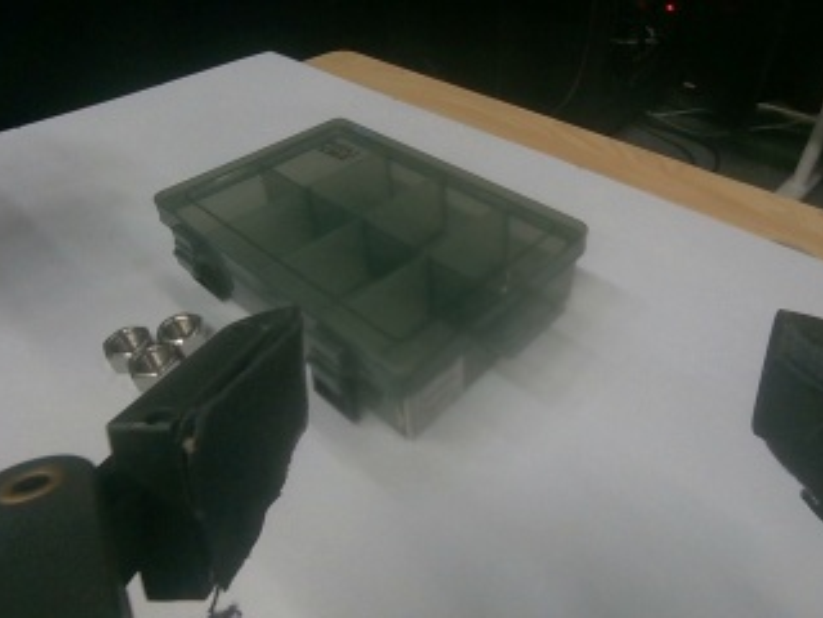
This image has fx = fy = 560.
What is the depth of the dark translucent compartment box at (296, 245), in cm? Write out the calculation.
Physical size ≈ 21.5 cm
Edges: (167, 190), (524, 344)
Size in pixels = √((524 − 167)² + (344 − 190)²) = 389 px
Depth = focal length × physical size ÷ size in pixels = 560 × 21.5 ÷ 389 = 31.0 cm
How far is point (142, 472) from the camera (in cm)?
6.0
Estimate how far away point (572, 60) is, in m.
1.456
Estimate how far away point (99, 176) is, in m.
0.411
